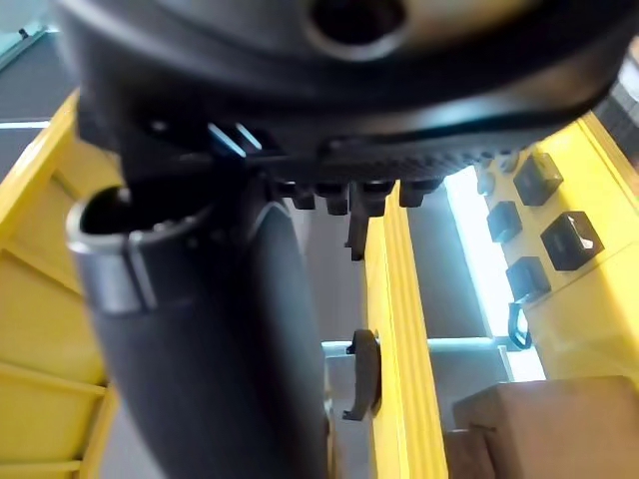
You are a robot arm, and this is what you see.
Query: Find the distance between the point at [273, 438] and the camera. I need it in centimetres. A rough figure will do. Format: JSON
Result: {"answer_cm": 7}
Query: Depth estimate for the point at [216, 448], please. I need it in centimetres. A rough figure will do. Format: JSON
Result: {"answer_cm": 7}
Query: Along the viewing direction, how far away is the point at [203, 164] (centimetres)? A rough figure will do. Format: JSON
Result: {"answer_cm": 6}
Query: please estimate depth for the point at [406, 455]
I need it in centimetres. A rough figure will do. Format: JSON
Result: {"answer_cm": 34}
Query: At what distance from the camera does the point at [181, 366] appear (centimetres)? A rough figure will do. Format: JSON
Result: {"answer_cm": 6}
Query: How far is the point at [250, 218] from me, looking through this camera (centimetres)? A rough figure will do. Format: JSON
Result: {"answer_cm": 6}
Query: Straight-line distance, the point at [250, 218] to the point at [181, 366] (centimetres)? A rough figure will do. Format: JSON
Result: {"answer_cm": 3}
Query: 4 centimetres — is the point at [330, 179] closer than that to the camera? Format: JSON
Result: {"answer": false}
